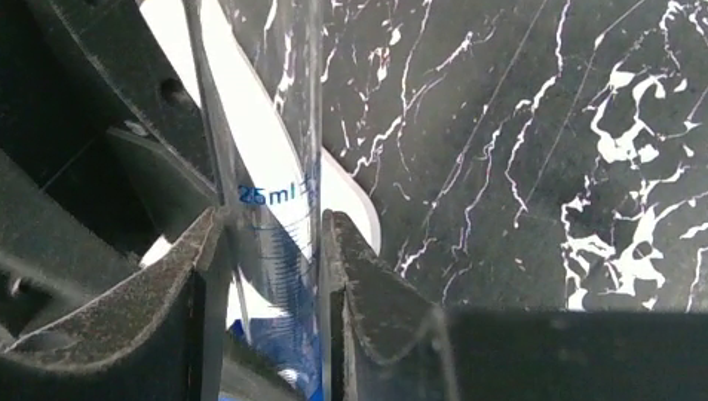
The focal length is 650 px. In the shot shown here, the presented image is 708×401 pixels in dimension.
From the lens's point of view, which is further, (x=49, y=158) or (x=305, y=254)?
(x=49, y=158)

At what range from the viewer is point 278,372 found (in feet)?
0.533

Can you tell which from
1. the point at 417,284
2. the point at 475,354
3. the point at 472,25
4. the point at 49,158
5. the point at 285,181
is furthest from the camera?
the point at 417,284

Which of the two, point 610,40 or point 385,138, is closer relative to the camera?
point 610,40

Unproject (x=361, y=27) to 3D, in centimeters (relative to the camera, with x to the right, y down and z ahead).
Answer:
(0.4, -10.2, 37.2)

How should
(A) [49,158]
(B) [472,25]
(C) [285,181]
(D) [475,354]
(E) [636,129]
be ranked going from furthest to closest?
(B) [472,25] > (E) [636,129] > (A) [49,158] > (C) [285,181] > (D) [475,354]

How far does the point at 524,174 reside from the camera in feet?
1.037

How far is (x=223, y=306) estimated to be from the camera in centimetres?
12.4

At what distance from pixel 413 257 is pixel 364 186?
0.051m

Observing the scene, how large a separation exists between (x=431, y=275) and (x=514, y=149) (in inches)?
3.34

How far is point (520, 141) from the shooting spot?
31.6cm

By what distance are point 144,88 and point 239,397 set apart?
0.269 feet

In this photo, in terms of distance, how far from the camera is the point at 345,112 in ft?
1.268

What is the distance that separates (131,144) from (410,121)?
0.687ft

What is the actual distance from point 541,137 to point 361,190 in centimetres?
11.4

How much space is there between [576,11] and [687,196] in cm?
9.3

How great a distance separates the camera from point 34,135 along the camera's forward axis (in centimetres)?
16.0

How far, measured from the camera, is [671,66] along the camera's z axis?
0.884ft

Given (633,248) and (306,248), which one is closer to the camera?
(306,248)

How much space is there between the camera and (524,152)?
315mm

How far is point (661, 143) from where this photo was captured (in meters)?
0.275

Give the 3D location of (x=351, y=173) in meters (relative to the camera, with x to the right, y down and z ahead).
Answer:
(-0.002, -0.017, 0.389)

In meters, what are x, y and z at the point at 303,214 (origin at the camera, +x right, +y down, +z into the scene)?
(-0.010, 0.003, 0.130)
